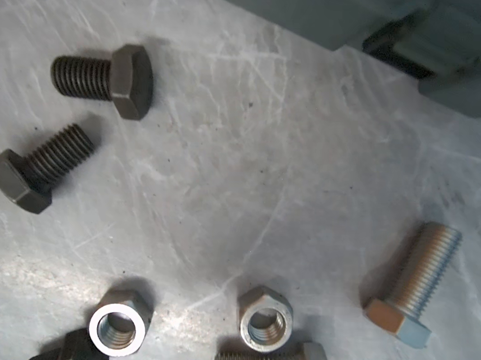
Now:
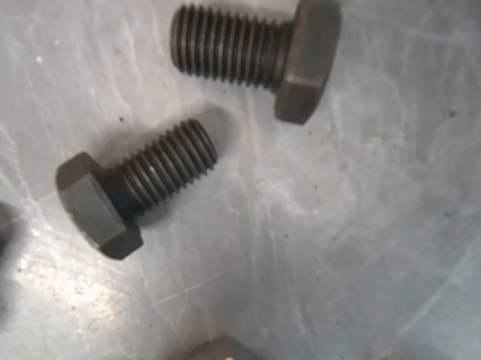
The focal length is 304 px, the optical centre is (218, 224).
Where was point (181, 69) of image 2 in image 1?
[63, 94]
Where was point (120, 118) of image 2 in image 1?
[35, 127]
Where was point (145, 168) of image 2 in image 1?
[44, 156]
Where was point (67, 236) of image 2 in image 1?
[8, 206]
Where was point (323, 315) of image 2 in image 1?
[190, 248]
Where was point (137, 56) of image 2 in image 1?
[41, 88]
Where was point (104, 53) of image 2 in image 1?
[20, 88]
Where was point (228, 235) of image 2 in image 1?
[116, 197]
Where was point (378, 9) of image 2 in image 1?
[188, 44]
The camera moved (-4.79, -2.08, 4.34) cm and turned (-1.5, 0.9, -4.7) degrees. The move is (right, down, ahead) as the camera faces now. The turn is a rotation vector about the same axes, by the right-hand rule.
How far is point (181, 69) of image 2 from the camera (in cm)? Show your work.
Same point in image 1: (63, 94)
Lens distortion: small, but non-square pixels can throw off triangulation
Estimated depth ≈ 7.0 cm
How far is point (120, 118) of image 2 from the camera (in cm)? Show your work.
Same point in image 1: (35, 127)
Lens distortion: small, but non-square pixels can throw off triangulation
Estimated depth ≈ 7.9 cm
